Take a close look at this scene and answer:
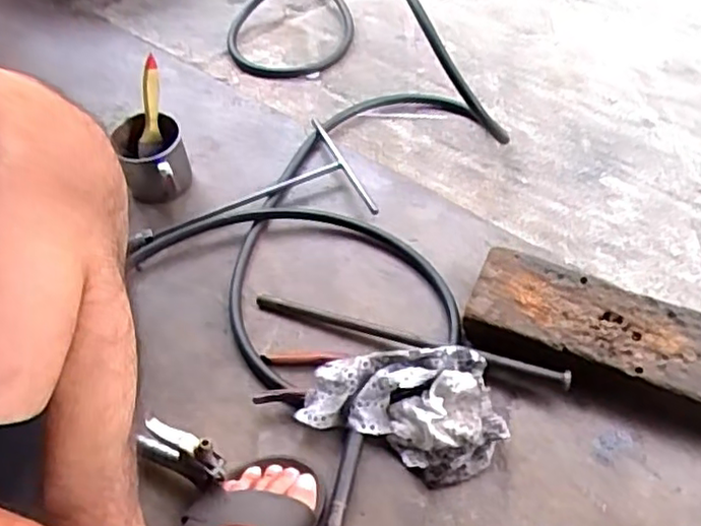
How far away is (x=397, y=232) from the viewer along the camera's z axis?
2.703ft

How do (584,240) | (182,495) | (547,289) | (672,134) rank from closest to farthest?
(182,495), (547,289), (584,240), (672,134)

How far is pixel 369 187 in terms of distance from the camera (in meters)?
0.866

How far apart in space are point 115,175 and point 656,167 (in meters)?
0.805

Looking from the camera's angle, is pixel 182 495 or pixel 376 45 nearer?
pixel 182 495

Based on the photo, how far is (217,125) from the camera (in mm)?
929

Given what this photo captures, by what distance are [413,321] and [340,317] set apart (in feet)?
0.260

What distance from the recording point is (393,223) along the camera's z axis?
84.0 centimetres

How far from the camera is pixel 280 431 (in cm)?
67.6

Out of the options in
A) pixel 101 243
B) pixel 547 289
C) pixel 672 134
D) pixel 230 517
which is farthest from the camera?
pixel 672 134

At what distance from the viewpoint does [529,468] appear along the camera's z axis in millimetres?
643

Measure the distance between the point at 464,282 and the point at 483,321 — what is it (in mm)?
102

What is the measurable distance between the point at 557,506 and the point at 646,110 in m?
0.677

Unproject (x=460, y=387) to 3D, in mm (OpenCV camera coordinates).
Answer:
(105, 118, 650)

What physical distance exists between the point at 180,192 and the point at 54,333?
1.856 ft

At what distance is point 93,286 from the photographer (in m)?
0.348

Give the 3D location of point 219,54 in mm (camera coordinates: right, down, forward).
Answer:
(-198, -317, 1038)

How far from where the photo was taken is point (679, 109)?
106.1cm

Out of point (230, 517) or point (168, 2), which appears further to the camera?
point (168, 2)

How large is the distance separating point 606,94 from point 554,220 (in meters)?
0.321

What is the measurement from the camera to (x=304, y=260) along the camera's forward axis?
0.807 meters

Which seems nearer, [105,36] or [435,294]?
[435,294]

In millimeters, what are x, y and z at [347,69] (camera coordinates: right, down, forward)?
(-4, -291, 1030)
